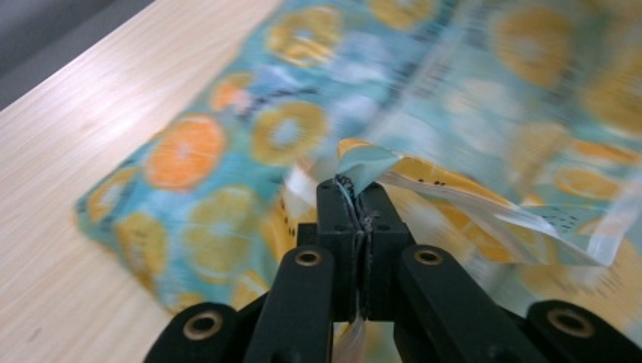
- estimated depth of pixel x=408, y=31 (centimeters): 28
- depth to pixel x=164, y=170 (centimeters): 24
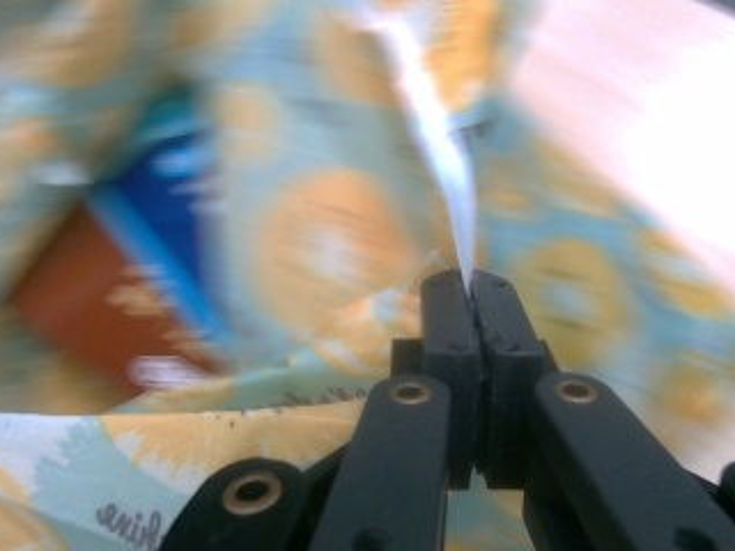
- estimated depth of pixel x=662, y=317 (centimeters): 21
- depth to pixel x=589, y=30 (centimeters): 32
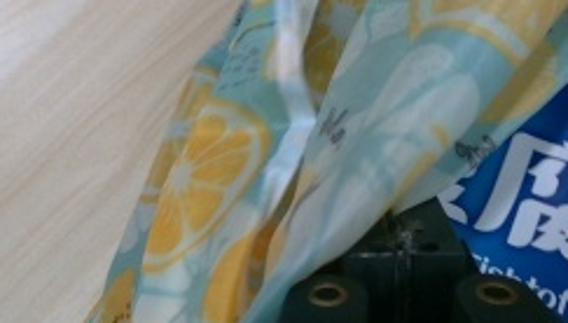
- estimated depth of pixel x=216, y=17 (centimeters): 22
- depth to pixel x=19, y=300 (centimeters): 19
